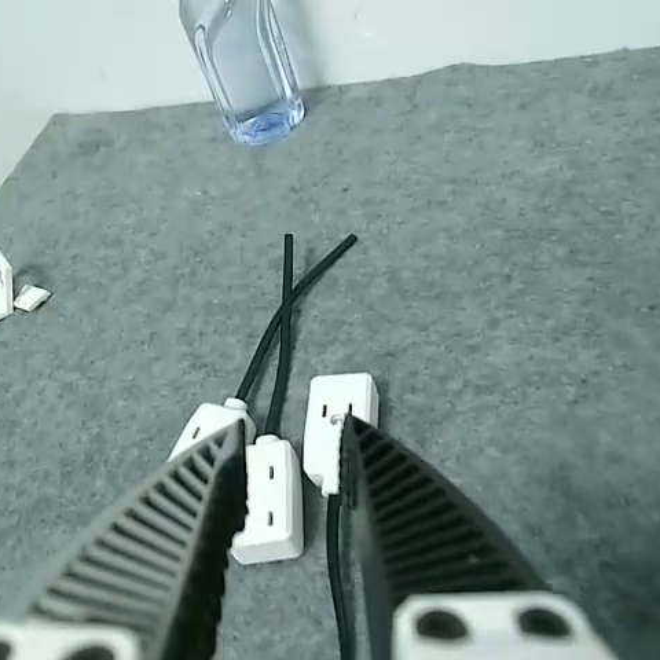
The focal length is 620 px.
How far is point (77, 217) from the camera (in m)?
0.443
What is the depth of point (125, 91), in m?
0.544
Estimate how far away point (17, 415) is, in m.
0.347
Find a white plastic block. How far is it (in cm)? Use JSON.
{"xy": [272, 536], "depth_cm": 23.8}
